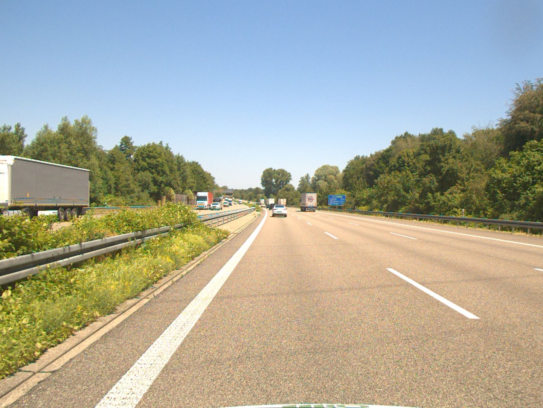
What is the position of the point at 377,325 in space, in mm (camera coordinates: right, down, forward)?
(1353, 1472, 6910)

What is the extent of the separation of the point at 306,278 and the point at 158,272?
9.82 feet

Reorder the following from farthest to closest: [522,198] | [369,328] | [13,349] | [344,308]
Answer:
[522,198]
[344,308]
[369,328]
[13,349]

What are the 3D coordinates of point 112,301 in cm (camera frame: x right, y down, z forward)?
(-223, 131, 784)

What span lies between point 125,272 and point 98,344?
3.53 m

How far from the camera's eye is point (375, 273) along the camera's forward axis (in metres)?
12.1

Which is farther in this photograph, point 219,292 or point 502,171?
point 502,171

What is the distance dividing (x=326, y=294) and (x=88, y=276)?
12.6ft

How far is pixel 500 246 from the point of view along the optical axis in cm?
2005

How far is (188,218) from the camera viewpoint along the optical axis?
2181 centimetres

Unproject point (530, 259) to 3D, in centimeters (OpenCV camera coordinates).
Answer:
(736, 150, 1525)

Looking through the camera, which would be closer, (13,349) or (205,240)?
(13,349)

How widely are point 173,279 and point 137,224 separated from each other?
3625 millimetres

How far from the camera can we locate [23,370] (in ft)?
17.1

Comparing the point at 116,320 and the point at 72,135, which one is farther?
the point at 72,135

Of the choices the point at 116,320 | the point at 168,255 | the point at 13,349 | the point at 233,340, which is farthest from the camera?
the point at 168,255

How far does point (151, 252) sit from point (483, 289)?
7.54 meters

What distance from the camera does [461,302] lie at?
28.1 ft

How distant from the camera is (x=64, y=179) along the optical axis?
40882 millimetres

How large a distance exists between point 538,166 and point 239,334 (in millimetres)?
36879

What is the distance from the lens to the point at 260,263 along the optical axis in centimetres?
1421

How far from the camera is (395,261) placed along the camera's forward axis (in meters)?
14.9

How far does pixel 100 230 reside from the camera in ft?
36.0
